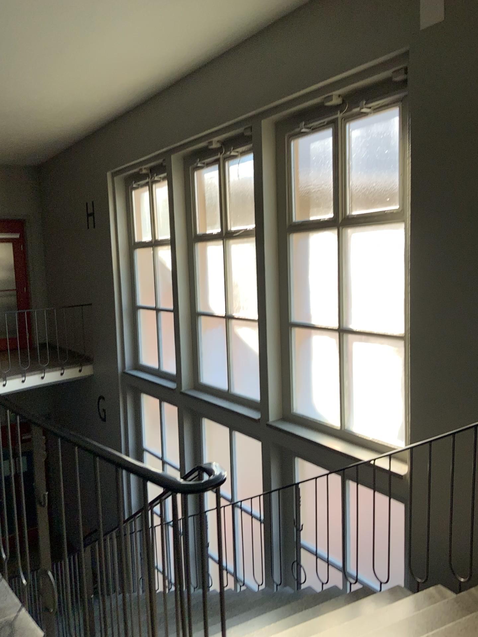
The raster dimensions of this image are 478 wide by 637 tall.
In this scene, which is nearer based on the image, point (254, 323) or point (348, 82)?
point (348, 82)

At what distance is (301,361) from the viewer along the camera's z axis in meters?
4.76

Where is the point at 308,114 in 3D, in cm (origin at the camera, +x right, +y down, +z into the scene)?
(55, -162, 427)

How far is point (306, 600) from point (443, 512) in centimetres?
108

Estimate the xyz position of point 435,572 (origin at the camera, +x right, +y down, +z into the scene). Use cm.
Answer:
(126, 164, 342)

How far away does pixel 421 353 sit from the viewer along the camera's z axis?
3.37 meters

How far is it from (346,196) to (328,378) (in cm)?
148

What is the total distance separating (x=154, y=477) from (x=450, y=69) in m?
2.81

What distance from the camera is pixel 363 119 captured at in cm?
390

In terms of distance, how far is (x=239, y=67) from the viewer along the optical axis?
4703 millimetres

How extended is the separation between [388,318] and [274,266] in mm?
1256

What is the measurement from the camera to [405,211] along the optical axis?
11.1 ft

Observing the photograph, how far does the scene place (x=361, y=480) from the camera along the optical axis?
157 inches

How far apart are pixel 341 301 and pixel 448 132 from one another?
1.54 metres

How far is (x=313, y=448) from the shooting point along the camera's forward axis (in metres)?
4.41

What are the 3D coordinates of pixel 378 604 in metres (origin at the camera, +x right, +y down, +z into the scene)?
(0.77, 1.60, 2.95)

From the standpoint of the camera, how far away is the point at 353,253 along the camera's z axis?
13.7ft

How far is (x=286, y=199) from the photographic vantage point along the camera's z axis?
4742mm

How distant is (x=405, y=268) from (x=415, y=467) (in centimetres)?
128
